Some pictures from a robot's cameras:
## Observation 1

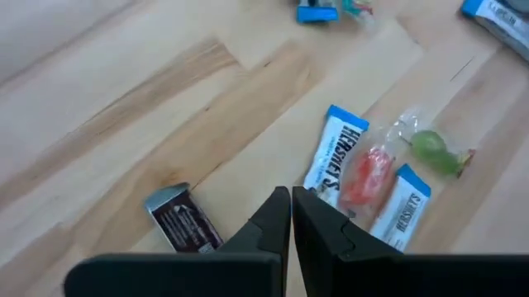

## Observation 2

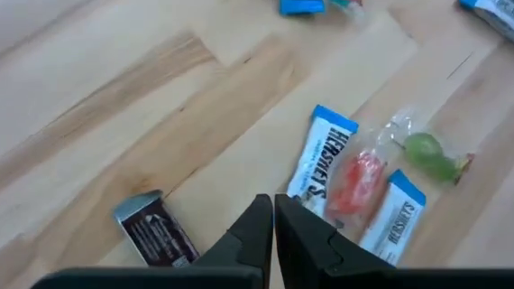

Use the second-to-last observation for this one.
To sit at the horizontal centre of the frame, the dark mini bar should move right.
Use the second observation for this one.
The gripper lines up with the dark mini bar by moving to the left.
